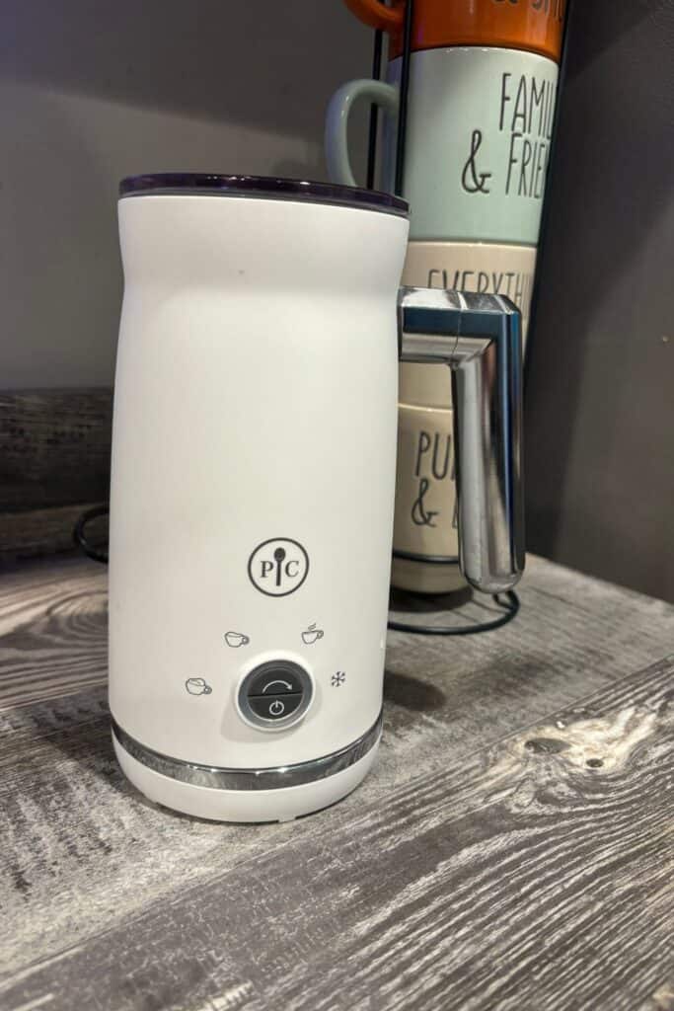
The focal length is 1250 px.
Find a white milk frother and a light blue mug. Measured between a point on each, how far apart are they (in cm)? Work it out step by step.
White milk frother: pixel (277, 482), depth ~ 43.1 cm
Light blue mug: pixel (461, 141), depth ~ 57.4 cm
Gap across the image ~ 17.8 cm
Depth gap = 57.4 - 43.1 = 14.3 cm
Straight-line distance = sqrt(gap across the image**2 + depth gap**2) = sqrt(17.8**2 + 14.3**2) = 22.8 cm
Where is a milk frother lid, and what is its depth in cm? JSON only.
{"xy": [261, 191], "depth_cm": 41.3}
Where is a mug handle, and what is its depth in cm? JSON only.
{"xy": [341, 123], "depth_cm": 57.1}
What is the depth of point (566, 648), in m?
0.601
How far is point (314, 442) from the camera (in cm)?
43.2
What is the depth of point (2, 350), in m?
0.659
